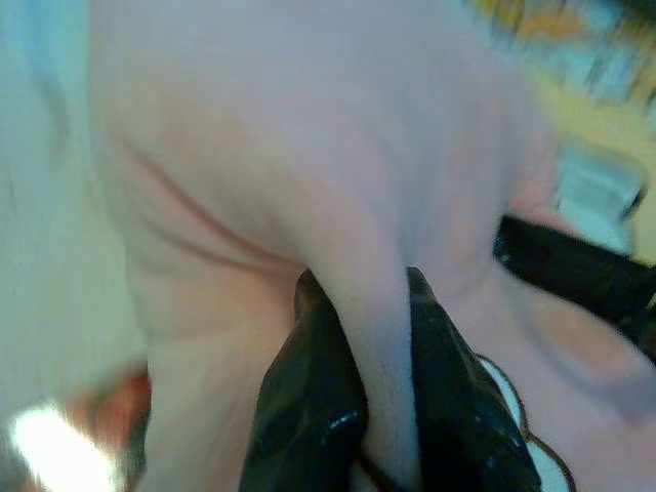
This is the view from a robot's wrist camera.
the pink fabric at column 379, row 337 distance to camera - 62 mm
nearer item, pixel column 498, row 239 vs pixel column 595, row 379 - pixel column 595, row 379
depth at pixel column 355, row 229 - 66 mm
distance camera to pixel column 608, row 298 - 158 mm
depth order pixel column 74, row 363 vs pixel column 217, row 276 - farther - pixel column 74, row 363
